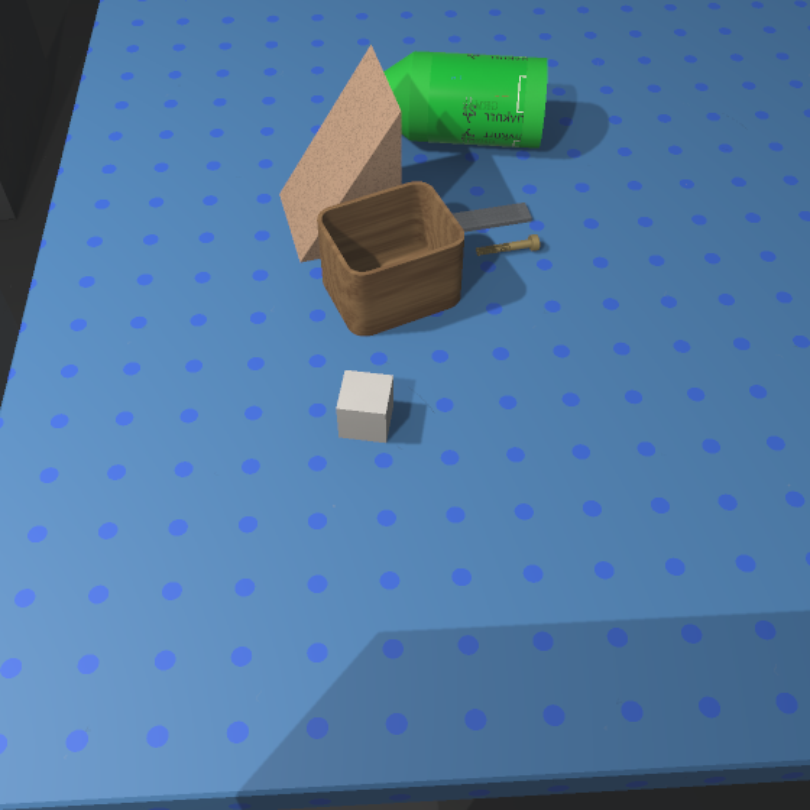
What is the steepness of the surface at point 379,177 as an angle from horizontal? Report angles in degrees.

90 deg

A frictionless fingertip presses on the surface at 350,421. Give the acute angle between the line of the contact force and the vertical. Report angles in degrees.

90 deg

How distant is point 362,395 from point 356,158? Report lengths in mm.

168 mm

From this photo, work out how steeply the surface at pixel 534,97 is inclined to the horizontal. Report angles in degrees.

47 deg

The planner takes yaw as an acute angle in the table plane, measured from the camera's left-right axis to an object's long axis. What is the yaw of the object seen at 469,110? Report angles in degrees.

5 deg

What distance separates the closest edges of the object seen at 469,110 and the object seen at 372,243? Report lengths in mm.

92 mm

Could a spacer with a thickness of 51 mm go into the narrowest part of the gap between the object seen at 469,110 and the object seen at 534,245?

yes

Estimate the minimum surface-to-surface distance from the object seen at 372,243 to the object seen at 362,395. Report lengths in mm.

52 mm

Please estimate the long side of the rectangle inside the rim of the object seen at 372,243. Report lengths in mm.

75 mm

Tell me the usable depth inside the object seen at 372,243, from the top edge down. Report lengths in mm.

53 mm

